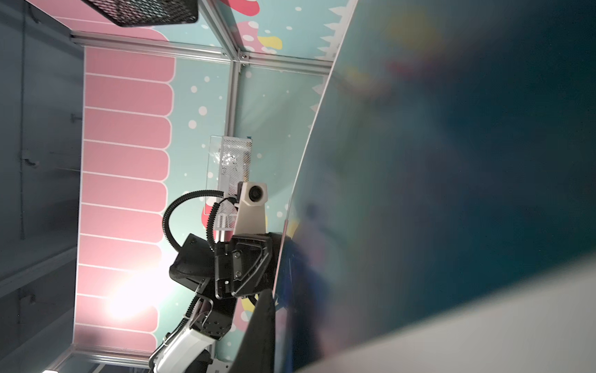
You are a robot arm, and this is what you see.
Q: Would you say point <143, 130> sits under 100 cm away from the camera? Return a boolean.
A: true
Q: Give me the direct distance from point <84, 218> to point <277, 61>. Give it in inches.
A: The distance is about 33.4 in.
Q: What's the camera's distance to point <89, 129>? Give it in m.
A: Roughly 0.754 m from the viewpoint.
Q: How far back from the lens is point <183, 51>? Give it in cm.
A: Around 71.5 cm.
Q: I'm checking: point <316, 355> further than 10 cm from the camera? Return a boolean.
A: false
